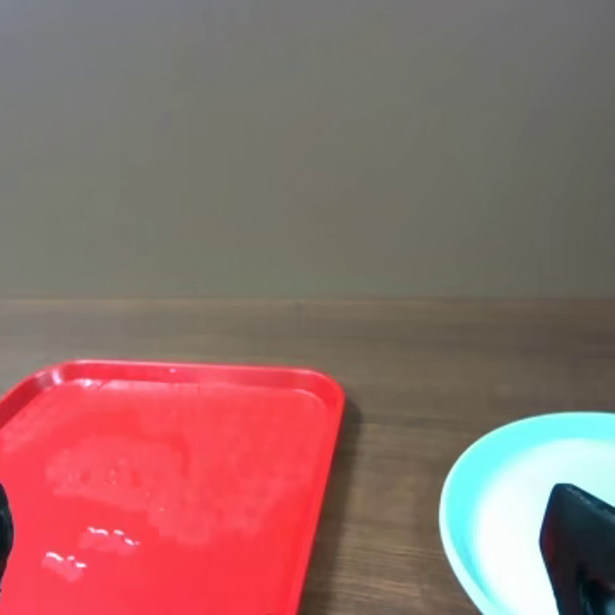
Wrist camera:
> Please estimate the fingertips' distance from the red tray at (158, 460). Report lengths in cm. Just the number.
33.3
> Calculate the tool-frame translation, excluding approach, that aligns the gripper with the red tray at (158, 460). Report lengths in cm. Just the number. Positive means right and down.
-8.9, 20.1
